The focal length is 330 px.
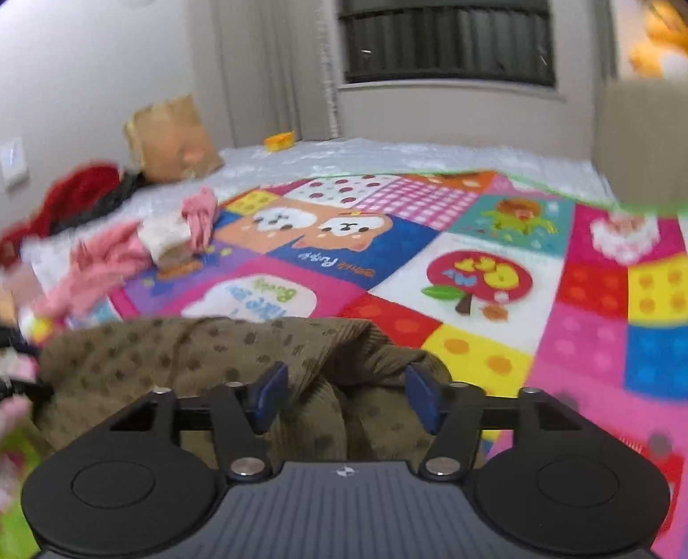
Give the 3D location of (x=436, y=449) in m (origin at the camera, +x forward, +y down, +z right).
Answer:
(0.061, 0.035, 0.019)

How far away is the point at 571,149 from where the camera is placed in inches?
58.71

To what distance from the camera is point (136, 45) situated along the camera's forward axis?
118.9 cm

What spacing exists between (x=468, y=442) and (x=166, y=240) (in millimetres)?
530

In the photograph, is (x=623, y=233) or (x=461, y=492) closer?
(x=461, y=492)

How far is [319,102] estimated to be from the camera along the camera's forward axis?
208.6cm

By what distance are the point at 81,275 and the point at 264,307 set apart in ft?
1.232

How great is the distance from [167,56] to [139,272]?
1696 mm

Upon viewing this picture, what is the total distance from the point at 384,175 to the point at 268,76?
6.420 ft

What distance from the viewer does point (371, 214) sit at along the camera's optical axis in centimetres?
56.7

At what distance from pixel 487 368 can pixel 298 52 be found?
7.859 ft

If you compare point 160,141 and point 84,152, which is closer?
point 160,141

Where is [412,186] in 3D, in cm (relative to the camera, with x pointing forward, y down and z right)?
(66.5, -19.4, 14.2)

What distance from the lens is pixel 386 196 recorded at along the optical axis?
62.5cm

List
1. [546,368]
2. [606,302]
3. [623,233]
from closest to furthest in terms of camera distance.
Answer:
[546,368], [606,302], [623,233]

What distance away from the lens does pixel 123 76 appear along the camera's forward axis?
1204mm

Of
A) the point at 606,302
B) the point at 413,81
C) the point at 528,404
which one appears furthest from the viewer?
the point at 413,81

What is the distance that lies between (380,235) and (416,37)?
1.998 metres

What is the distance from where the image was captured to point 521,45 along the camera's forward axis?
1429 mm

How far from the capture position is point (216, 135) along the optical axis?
185.7cm

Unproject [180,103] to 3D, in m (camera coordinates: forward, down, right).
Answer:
(1.006, -0.668, -0.611)

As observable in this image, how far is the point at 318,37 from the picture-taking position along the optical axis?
180.9 cm
